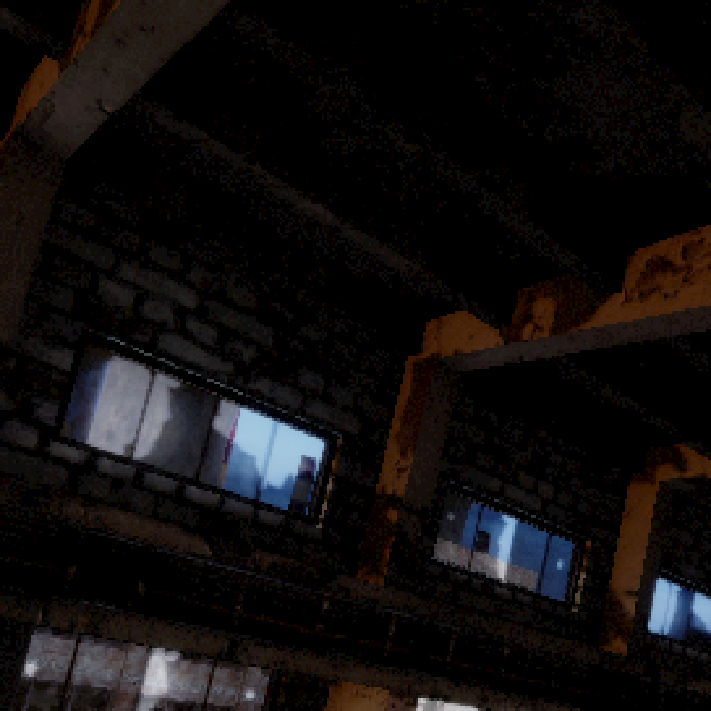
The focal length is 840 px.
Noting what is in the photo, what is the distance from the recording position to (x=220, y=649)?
22.7 feet

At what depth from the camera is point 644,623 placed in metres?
11.2

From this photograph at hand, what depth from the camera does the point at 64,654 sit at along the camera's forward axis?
25.5 metres

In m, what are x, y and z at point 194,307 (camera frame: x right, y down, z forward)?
(-1.51, -0.37, 8.41)

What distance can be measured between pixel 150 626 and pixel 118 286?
311 cm

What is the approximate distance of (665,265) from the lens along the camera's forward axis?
736 centimetres

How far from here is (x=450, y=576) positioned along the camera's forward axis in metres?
9.84

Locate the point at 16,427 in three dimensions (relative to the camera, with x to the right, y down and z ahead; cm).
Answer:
(-283, 67, 727)

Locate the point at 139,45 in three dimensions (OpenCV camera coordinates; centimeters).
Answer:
(-129, -179, 578)

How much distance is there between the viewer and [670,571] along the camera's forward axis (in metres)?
12.5

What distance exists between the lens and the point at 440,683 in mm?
8272

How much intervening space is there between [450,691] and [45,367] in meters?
5.06

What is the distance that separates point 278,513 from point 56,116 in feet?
13.3

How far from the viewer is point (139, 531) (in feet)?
22.0

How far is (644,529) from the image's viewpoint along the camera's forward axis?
1155 centimetres
